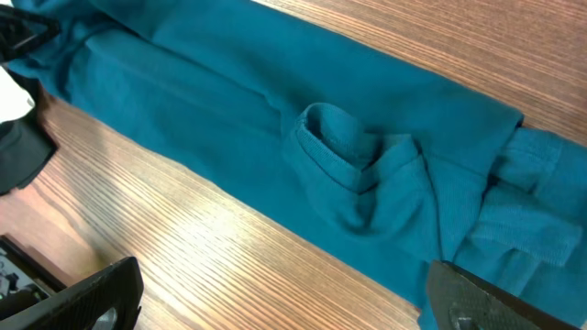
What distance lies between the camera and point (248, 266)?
35.1 centimetres

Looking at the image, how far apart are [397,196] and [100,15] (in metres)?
0.408

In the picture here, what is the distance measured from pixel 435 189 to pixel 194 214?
273 mm

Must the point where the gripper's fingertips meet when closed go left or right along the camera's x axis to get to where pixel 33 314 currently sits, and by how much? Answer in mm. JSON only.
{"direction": "left", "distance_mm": 51}

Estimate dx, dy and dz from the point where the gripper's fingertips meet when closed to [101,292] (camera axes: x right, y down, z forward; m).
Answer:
(-0.047, -0.003, -0.021)

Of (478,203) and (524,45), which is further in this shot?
(524,45)

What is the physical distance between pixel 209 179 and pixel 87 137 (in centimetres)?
21.7

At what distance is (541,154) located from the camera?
8.46 inches

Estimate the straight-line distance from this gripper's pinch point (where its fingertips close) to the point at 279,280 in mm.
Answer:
264

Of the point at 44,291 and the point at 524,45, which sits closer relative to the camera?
the point at 524,45

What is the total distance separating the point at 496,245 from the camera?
0.782 feet

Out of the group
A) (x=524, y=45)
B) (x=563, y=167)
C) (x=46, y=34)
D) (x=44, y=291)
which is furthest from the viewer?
(x=44, y=291)

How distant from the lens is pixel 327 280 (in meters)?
0.321

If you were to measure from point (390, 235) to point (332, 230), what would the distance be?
0.075 meters

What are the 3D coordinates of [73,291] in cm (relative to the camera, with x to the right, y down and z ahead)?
(-5.0, 2.9, 6.8)

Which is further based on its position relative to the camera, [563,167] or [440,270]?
[563,167]

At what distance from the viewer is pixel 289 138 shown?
0.272 m

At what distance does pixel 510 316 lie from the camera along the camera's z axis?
2.45 inches

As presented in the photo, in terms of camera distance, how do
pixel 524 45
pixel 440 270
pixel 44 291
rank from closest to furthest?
pixel 440 270 → pixel 524 45 → pixel 44 291

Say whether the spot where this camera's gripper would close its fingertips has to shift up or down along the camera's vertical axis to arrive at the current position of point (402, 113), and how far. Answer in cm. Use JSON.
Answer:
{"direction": "up", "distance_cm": 8.0}

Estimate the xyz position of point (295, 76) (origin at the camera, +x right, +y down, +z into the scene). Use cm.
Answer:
(0.5, -8.9, 30.1)

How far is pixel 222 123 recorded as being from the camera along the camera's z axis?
325 mm

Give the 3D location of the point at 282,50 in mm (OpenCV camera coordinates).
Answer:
(-9, -117, 306)

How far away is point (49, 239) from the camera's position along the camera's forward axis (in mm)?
462

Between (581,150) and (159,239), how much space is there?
436 mm

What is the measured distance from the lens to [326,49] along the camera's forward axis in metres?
0.293

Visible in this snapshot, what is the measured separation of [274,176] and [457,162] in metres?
0.170
